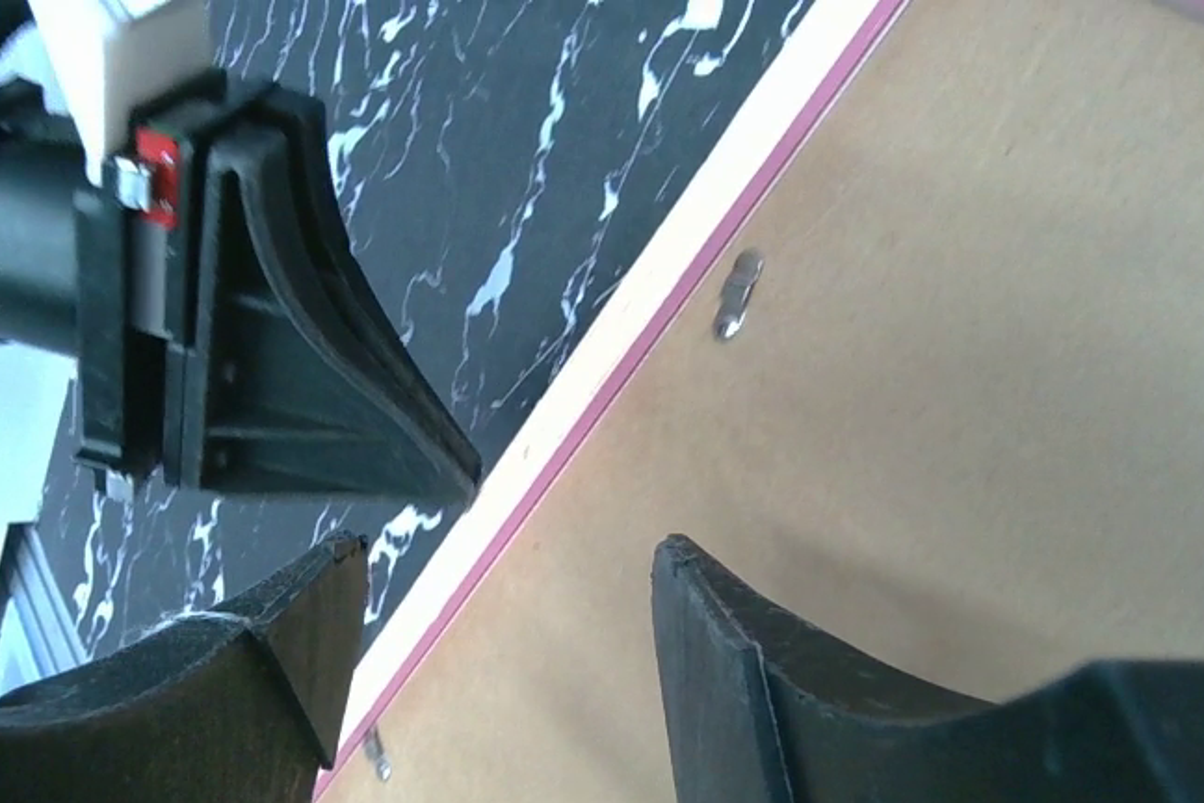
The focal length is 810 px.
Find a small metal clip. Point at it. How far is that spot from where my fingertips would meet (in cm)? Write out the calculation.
Where the fingertips would meet: at (503, 550), depth: about 14.9 cm
Small metal clip: at (749, 261), depth: about 20.8 cm
Ahead = object depth - fingertip depth = 20.8 - 14.9 = 5.9 cm
Right of the fingertips: about 6.1 cm
Down from the fingertips: about -6.8 cm
Total distance = sqrt(ahead^2 + right^2 + down^2) = sqrt(5.9^2 + 6.1^2 + (-6.8)^2) = 10.9 cm
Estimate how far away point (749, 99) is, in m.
0.206
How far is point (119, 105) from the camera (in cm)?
16.1
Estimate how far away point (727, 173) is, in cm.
20.9
